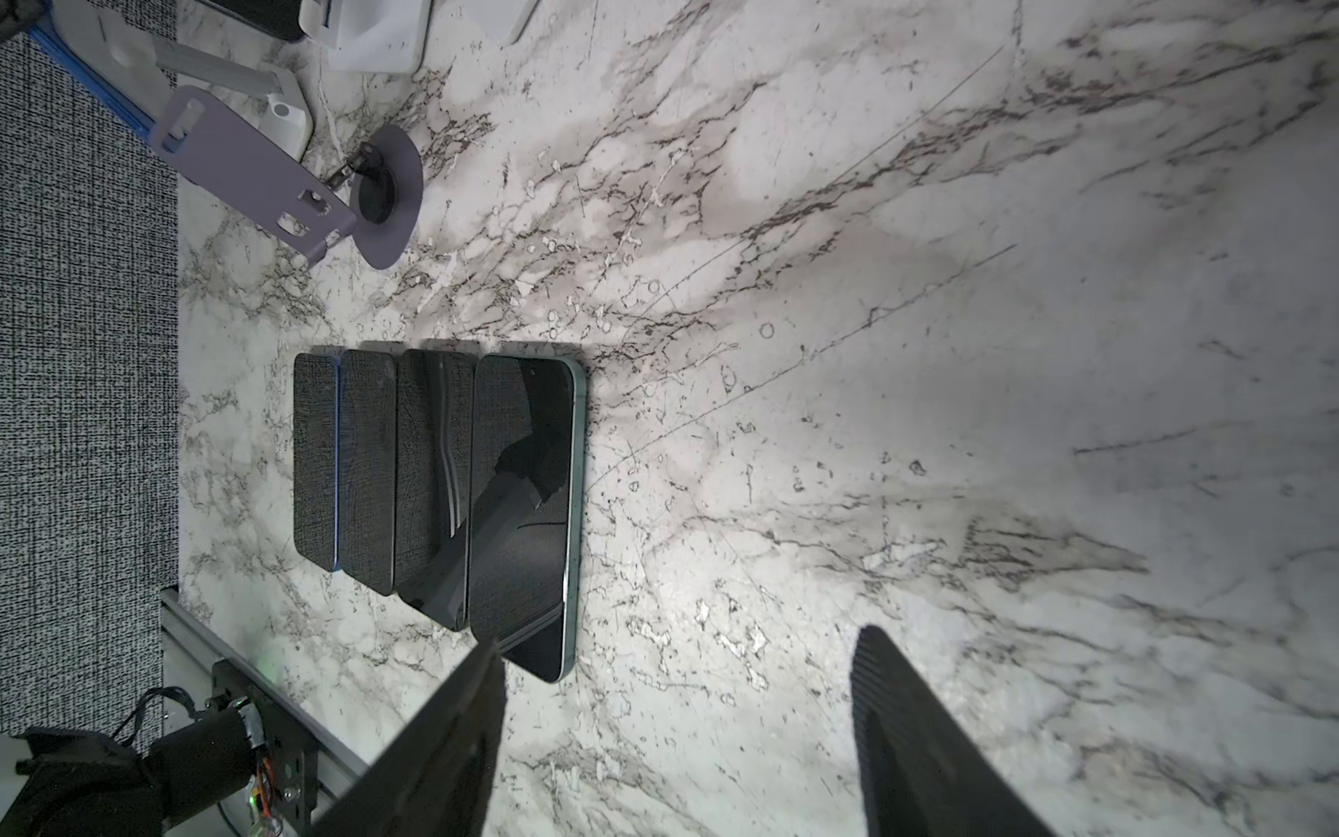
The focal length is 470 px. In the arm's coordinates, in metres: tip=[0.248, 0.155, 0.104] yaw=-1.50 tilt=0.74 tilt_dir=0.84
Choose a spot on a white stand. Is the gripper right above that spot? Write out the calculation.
White stand: pixel (369, 33)
Where the gripper would land: (780, 556)
Gap right in the picture ≈ -0.256 m
Gap up in the picture ≈ 0.285 m
Picture right, in the arm's axes = (cos(yaw), sin(yaw)) = (cos(-1.50), sin(-1.50)) = (0.071, -0.997)
Picture up, in the arm's axes = (-sin(yaw), cos(yaw)) = (0.997, 0.071)
Move = gap right * picture right + gap up * picture up = -0.256 * (0.071, -0.997) + 0.285 * (0.997, 0.071) = (0.266, 0.275) m
New position = tip + move = (0.248, 0.155) + (0.266, 0.275) = (0.514, 0.430) m
Distance to move = sqrt(0.266^2 + 0.275^2) = 0.383 m
Lined up (within 0.02 m)? 0.383 >= 0.02, so no
